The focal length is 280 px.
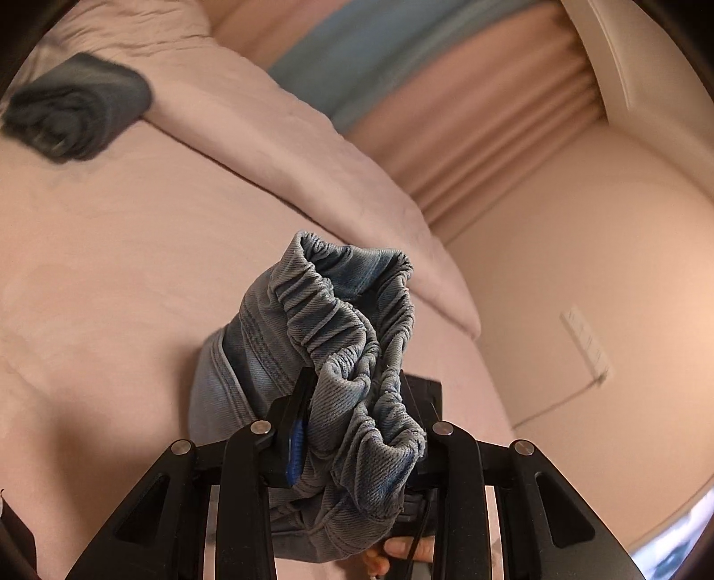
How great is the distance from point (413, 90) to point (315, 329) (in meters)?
1.32

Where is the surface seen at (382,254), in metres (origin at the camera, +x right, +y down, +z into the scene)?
(0.012, -0.021, 0.118)

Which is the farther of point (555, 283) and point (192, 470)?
point (555, 283)

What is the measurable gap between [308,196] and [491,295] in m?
1.11

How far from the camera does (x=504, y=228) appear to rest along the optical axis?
132.4 cm

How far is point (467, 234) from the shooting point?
150.7cm

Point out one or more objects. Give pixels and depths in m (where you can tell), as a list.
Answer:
- pink duvet (277,134): 0.473 m
- rolled dark garment (76,112)
- pink bed (111,250)

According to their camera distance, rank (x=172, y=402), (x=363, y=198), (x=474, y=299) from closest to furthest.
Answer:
(x=172, y=402), (x=363, y=198), (x=474, y=299)

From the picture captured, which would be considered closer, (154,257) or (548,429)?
(154,257)

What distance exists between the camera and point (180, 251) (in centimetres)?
24.5

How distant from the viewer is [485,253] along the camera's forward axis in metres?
1.37

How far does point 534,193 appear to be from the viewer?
121.8cm

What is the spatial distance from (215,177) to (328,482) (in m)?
0.44

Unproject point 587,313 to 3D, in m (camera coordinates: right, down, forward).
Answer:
(1.002, 0.046, 0.864)

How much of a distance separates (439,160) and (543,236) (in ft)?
2.17

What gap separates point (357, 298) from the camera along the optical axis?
0.12 meters

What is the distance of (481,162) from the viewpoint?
3.972 ft

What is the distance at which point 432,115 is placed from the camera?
103.6cm
